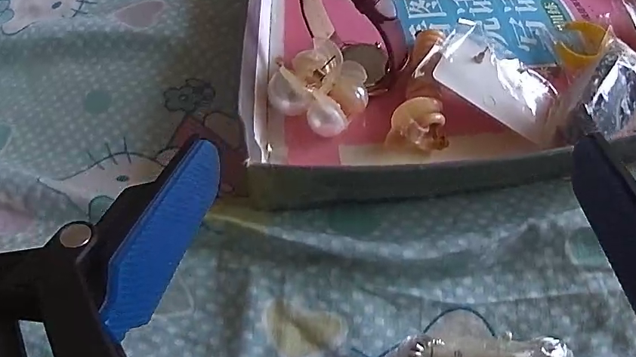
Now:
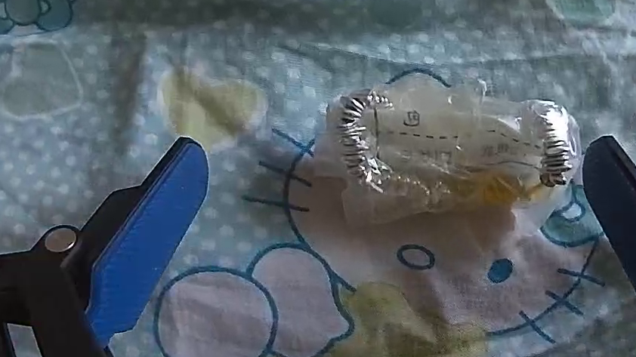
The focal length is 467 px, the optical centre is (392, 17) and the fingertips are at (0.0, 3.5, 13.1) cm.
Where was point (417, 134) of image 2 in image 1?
out of view
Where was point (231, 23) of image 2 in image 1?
[321, 268]
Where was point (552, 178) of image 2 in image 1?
out of view
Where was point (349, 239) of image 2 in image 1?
out of view
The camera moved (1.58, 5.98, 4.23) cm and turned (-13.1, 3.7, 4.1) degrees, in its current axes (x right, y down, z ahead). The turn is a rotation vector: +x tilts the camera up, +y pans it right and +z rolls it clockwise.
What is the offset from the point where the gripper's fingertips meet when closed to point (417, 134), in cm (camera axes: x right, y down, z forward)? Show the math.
Same point in image 1: out of view, so can't triangulate
Depth: about 11.6 cm
Right of the camera = (x - centre x) * depth / focal length = (417 - 392) * 11.6 / 467 = 0.6 cm
Down from the camera = (y - centre y) * depth / focal length = (134 - 17) * 11.6 / 467 = 2.9 cm
Offset = (right, down, depth) - fingertips = (0.6, 2.9, 11.6) - (0.0, 3.5, 13.1) = (0.6, -0.6, -1.5) cm
Would closing now pinch that exact spot? yes
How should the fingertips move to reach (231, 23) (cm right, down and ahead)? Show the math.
Same point in image 1: (321, 268)
Lens distortion: too large to triangulate
Depth: about 13.7 cm
Right of the camera: about -4.9 cm
Down from the camera: about 0.2 cm
Offset = (right, down, depth) - fingertips = (-4.9, 0.2, 13.7) - (0.0, 3.5, 13.1) = (-4.9, -3.3, 0.6) cm
Would closing now pinch that exact spot? no
